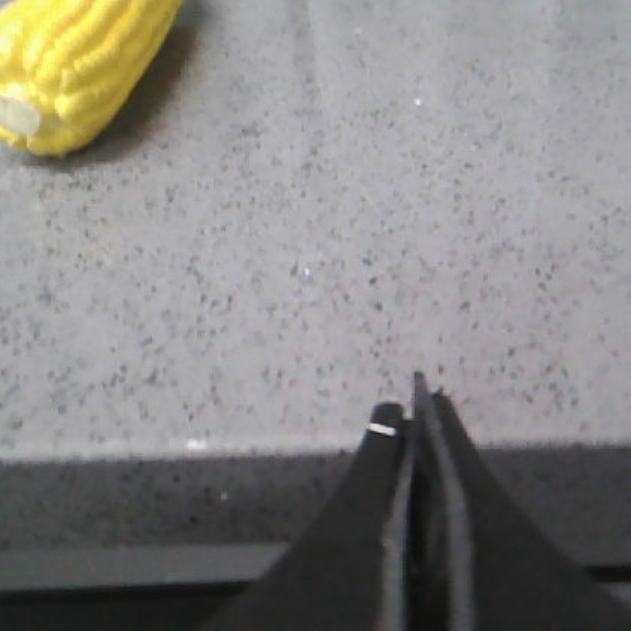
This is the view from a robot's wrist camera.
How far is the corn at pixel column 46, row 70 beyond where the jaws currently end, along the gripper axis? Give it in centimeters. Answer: 15.0
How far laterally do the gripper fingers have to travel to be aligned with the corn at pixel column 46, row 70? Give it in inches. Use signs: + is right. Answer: -4.8
